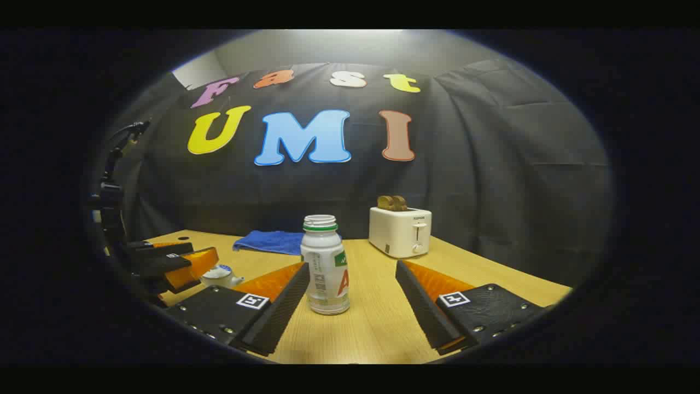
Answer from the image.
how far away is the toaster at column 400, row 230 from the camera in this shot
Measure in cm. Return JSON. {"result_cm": 41.3}
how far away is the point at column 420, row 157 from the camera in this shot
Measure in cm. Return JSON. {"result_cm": 66.0}
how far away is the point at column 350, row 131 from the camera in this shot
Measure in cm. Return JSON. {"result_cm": 62.6}
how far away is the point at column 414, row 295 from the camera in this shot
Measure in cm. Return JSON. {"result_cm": 9.8}
